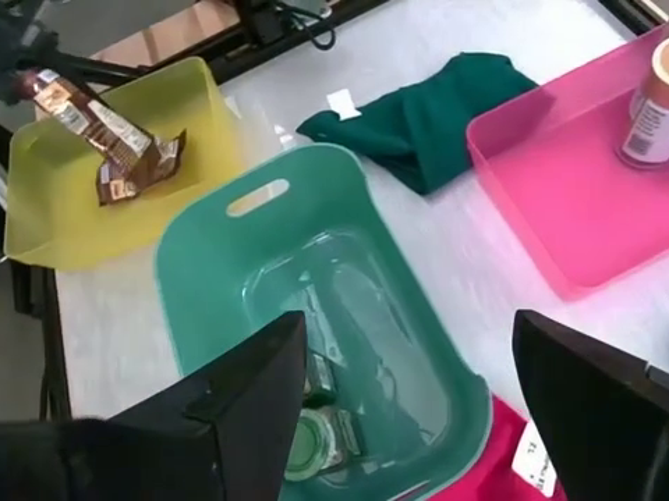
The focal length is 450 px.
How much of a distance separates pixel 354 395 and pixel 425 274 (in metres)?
0.13

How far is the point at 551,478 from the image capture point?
1.079 feet

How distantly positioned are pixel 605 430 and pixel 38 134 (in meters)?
0.69

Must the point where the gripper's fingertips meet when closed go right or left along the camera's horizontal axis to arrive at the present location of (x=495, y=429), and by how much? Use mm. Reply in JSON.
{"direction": "right", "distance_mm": 110}

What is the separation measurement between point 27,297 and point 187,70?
1404 millimetres

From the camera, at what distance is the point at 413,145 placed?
0.46 m

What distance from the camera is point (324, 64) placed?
1.938 feet

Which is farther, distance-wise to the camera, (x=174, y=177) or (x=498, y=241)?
(x=174, y=177)

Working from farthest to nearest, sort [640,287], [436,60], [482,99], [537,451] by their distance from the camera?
[436,60], [482,99], [640,287], [537,451]

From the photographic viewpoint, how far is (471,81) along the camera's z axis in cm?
45.8

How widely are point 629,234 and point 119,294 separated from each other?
0.53 metres

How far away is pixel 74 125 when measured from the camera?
16.98 inches

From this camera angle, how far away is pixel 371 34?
1.938ft

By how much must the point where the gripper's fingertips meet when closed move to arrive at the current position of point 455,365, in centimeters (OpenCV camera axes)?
(7.4, 7.1, 23.8)

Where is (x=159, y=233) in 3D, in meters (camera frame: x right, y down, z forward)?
(-0.200, -0.020, 0.542)

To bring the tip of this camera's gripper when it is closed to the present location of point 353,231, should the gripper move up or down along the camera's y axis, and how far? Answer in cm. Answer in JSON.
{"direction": "up", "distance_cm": 3.8}

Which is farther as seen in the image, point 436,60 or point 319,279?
point 436,60

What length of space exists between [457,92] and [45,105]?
0.38 metres

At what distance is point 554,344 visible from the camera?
8.3 cm

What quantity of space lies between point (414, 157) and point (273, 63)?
27.0 cm

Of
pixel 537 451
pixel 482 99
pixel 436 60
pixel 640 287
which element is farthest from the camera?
pixel 436 60

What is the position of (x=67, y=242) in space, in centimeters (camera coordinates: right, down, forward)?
(-28.6, -0.8, 51.2)

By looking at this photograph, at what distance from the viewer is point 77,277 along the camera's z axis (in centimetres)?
55.5

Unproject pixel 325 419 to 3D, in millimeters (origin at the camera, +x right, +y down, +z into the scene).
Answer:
(-5, 115, 308)

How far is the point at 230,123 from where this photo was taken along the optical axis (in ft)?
1.90

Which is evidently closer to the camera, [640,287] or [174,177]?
[640,287]

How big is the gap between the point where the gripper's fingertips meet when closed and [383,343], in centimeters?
31.9
